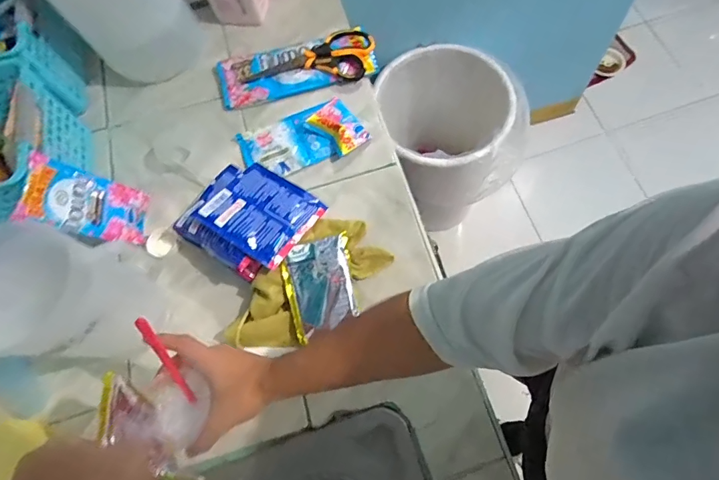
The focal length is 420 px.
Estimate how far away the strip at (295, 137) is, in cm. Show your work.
Edge pixels: (244, 165), (360, 121)
Actual span across the line of sight: about 17.9 cm
Apparent span = sqrt((360 - 244)^2 + (165 - 121)^2) = 124 px
Depth = focal length * actual span / apparent span = 420 * 17.9 / 124 = 60.6 cm
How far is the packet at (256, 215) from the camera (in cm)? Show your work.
Edge pixels: (210, 184), (299, 240)
Actual span across the line of sight: about 13.6 cm
Apparent span = sqrt((299 - 210)^2 + (240 - 184)^2) = 105 px
Depth = focal length * actual span / apparent span = 420 * 13.6 / 105 = 54.4 cm
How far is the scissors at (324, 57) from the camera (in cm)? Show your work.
Edge pixels: (232, 68), (375, 49)
Actual span across the line of sight: about 22.5 cm
Apparent span = sqrt((375 - 232)^2 + (68 - 49)^2) = 144 px
Depth = focal length * actual span / apparent span = 420 * 22.5 / 144 = 65.6 cm
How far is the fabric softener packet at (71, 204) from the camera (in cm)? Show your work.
Edge pixels: (23, 187), (145, 224)
Actual span across the line of sight: about 15.6 cm
Apparent span = sqrt((145 - 23)^2 + (224 - 187)^2) = 127 px
Depth = focal length * actual span / apparent span = 420 * 15.6 / 127 = 51.6 cm
